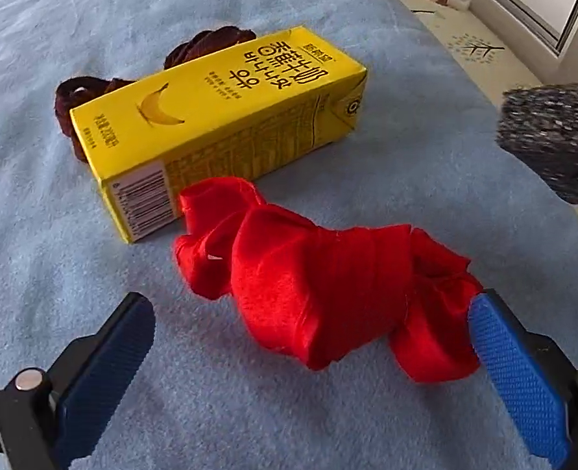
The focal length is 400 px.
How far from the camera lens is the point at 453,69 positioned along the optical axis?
9.34 inches

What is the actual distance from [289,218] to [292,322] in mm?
29

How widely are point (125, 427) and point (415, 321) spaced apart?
0.320 feet

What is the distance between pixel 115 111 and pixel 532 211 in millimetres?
193

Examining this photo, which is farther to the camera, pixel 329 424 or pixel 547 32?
pixel 547 32

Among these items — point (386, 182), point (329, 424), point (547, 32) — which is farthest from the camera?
point (547, 32)

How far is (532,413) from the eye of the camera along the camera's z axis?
0.069m

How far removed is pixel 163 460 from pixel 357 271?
8.5 cm

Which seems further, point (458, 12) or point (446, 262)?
point (458, 12)

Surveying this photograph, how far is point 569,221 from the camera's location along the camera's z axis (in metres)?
0.171

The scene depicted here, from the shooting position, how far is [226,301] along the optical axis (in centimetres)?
14.0

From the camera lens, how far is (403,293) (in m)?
0.108

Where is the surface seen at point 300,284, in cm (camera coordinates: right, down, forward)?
(0.3, 1.2, 9.4)

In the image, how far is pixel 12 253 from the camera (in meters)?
0.143

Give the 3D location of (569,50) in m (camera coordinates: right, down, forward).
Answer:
(0.900, -0.562, 0.941)

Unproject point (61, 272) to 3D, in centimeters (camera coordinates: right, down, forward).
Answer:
(-9.1, 1.7, 14.1)

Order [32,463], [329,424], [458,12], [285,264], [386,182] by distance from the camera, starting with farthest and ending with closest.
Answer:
[458,12] > [386,182] > [329,424] > [285,264] > [32,463]

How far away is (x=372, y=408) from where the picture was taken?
0.122 meters

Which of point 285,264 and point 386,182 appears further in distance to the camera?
point 386,182

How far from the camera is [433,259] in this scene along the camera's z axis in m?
0.119

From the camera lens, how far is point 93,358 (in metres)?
0.080

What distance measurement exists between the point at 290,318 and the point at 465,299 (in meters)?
0.057

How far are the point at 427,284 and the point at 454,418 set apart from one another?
0.052 meters
